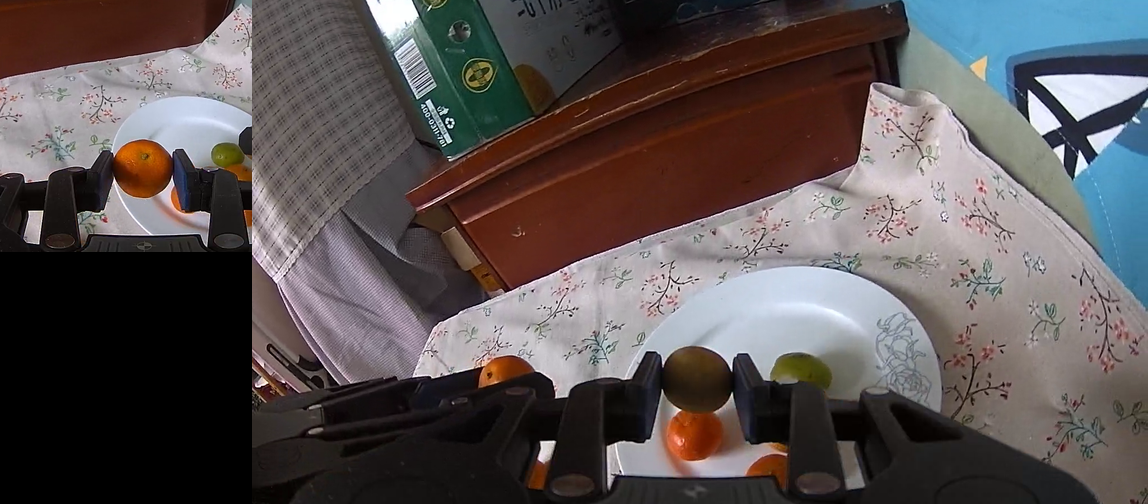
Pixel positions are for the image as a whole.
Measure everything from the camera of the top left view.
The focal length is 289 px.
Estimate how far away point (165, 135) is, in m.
0.31
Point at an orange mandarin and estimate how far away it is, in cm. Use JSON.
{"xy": [143, 168], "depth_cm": 13.7}
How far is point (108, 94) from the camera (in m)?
0.34
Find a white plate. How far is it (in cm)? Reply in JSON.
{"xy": [183, 118], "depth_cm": 33.7}
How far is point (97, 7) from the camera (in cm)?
33.3
